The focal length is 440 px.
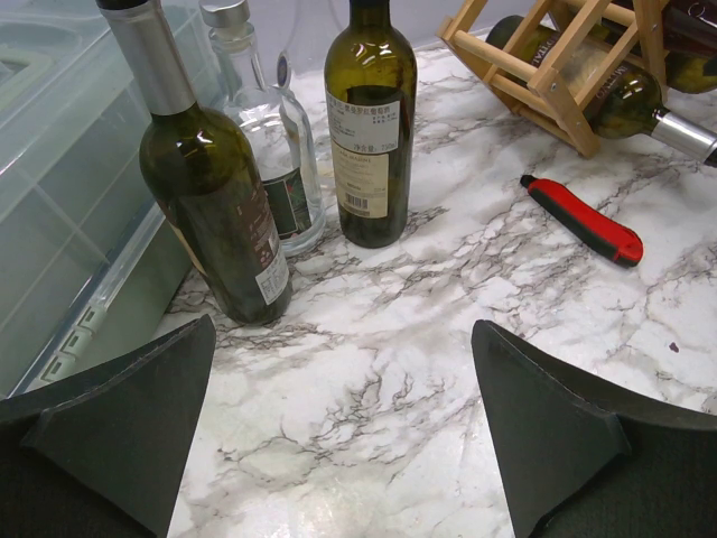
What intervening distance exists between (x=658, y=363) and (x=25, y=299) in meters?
0.497

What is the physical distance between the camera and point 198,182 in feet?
0.908

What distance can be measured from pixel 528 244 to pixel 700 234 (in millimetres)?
188

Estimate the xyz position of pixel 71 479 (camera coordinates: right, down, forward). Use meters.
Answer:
(-0.051, 0.036, 0.076)

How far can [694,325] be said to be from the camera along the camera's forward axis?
0.408 meters

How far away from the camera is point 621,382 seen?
14.95 inches

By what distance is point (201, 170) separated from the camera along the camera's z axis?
0.899 feet

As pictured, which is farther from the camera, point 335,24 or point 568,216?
point 335,24

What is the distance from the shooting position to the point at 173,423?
0.117m

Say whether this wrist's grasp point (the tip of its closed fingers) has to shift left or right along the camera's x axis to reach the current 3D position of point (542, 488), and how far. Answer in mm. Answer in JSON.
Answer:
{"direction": "right", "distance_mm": 46}

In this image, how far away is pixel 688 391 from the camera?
373 mm

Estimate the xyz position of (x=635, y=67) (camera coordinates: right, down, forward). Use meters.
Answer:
(0.288, -0.218, 0.457)

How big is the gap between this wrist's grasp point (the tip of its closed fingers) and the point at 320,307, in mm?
289

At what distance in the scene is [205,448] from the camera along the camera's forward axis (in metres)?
0.361

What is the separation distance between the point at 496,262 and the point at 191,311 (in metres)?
0.317

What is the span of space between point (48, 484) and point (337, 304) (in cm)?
36.8

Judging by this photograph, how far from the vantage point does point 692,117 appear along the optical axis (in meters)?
0.585

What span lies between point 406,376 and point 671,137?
36.3 centimetres

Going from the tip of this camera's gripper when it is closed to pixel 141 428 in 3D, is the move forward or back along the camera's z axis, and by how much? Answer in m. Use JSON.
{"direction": "back", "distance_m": 0.049}

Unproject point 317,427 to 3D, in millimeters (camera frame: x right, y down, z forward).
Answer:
(-38, 129, 368)

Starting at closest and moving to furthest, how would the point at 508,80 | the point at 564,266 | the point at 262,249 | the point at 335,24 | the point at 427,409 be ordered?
1. the point at 262,249
2. the point at 427,409
3. the point at 564,266
4. the point at 508,80
5. the point at 335,24

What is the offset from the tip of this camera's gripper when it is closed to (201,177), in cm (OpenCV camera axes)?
(-9.5, -8.0, 12.7)

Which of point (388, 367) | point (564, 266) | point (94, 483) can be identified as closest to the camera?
point (94, 483)

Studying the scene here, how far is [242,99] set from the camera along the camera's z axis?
0.350 metres

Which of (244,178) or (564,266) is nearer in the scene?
(244,178)
